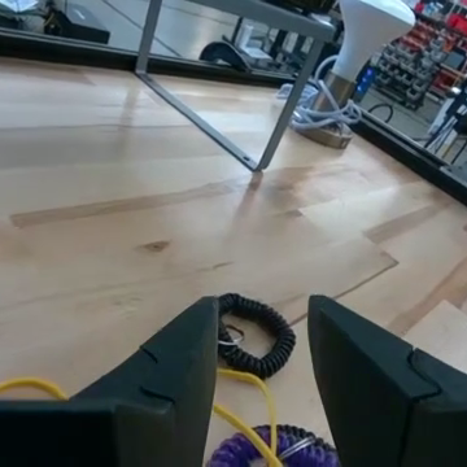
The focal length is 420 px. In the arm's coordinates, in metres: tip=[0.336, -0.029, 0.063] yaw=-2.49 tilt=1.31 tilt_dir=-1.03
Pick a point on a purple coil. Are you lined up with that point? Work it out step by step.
Purple coil: pixel (234, 445)
Where the gripper would land if lowered straight down: (170, 458)
Offset right in the image ≈ 0.021 m
Offset up in the image ≈ 0.004 m
Image right, in the arm's axes = (cos(yaw), sin(yaw)) = (cos(-2.49), sin(-2.49)) = (-0.795, -0.606)
Image up, in the arm's axes = (-sin(yaw), cos(yaw)) = (0.606, -0.795)
Move = offset right × image right + offset up × image up = 0.021 × (-0.795, -0.606) + 0.004 × (0.606, -0.795) = (-0.014, -0.016) m
Target = tip + move = (0.336, -0.029) + (-0.014, -0.016) = (0.322, -0.045) m
Length of the move = √((-0.014)² + (-0.016)²) = 0.021 m
Lined up (within 0.02 m)? 0.021 ≥ 0.02, so no
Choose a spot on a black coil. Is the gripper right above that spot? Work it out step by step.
Black coil: pixel (245, 309)
Where the gripper would land if lowered straight down: (170, 458)
Offset right in the image ≈ 0.031 m
Offset up in the image ≈ 0.084 m
Image right, in the arm's axes = (cos(yaw), sin(yaw)) = (cos(-2.49), sin(-2.49)) = (-0.795, -0.606)
Image up, in the arm's axes = (-sin(yaw), cos(yaw)) = (0.606, -0.795)
Move = offset right × image right + offset up × image up = 0.031 × (-0.795, -0.606) + 0.084 × (0.606, -0.795) = (0.026, -0.086) m
Target = tip + move = (0.336, -0.029) + (0.026, -0.086) = (0.362, -0.115) m
Length of the move = √(0.026² + (-0.086)²) = 0.090 m
Lined up (within 0.02 m)? 0.090 ≥ 0.02, so no
